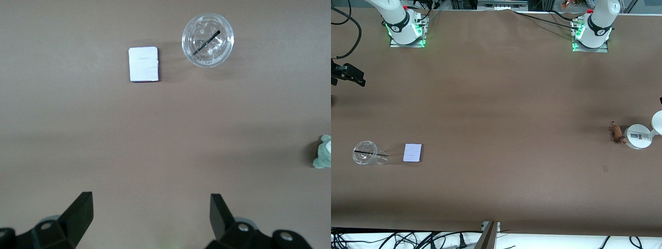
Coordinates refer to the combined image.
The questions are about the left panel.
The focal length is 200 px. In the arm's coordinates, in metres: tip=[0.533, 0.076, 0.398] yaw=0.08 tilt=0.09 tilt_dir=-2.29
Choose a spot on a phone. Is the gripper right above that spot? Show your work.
Phone: pixel (143, 63)
Where the gripper would land: (170, 121)
Gap right in the picture ≈ -0.067 m
Gap up in the picture ≈ 0.155 m
Picture right, in the arm's axes = (cos(yaw), sin(yaw)) = (cos(0.08), sin(0.08)) = (0.997, 0.080)
Picture up, in the arm's axes = (-sin(yaw), cos(yaw)) = (-0.080, 0.997)
Move = gap right × picture right + gap up × picture up = -0.067 × (0.997, 0.080) + 0.155 × (-0.080, 0.997) = (-0.079, 0.149) m
Goal = tip + move = (0.533, 0.076) + (-0.079, 0.149) = (0.454, 0.225) m
Length of the move = √((-0.079)² + 0.149²) = 0.169 m
Lined up (within 0.02 m)? 0.169 ≥ 0.02, so no
